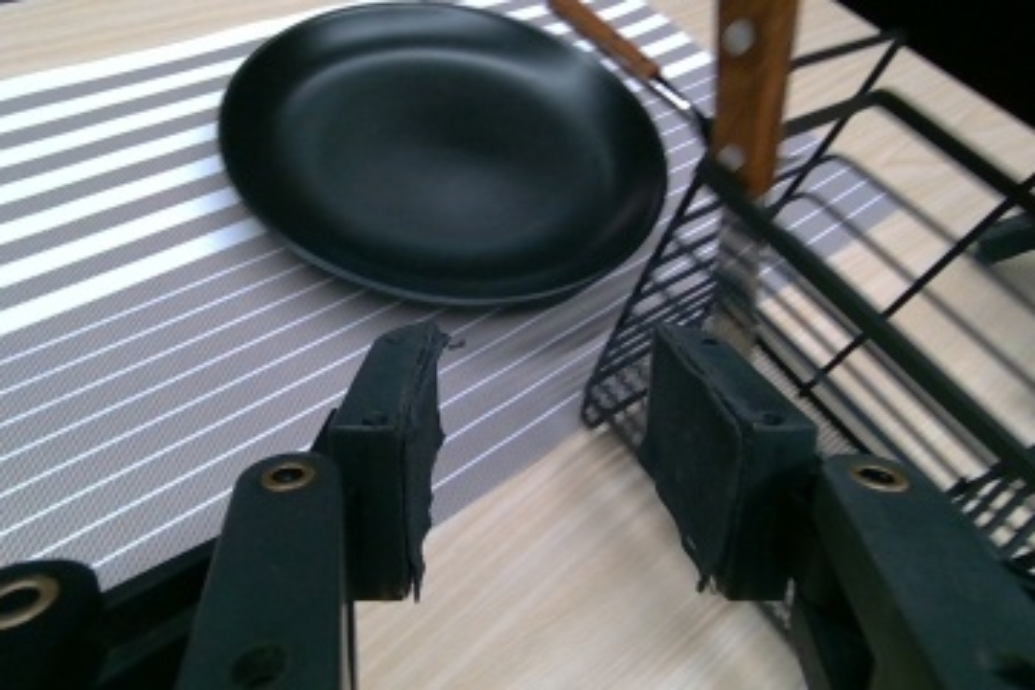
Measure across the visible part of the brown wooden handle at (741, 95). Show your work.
True size: about 1.4 cm
Opposite edges: (715, 94), (784, 99)
Apparent size = sqrt((784 - 715)^2 + (99 - 94)^2) = 69 px
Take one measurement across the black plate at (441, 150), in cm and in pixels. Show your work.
True size: about 20.5 cm
Opposite edges: (222, 153), (662, 153)
Apparent size = 662 - 222 = 440 px
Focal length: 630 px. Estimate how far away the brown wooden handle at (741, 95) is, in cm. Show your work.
Distance from the camera = focal length * true size / apparent size = 630 * 1.4 / 69 = 12.8 cm
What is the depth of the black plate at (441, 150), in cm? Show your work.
Distance from the camera = focal length * true size / apparent size = 630 * 20.5 / 440 = 29.4 cm
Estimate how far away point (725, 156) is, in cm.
14.2
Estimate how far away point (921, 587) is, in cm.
5.4
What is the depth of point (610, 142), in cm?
32.4
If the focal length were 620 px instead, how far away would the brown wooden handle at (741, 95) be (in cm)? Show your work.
Distance from the camera = focal length * true size / apparent size = 620 * 1.4 / 69 = 12.6 cm
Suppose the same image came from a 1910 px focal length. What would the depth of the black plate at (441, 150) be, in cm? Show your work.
Distance from the camera = focal length * true size / apparent size = 1910 * 20.5 / 440 = 89.0 cm
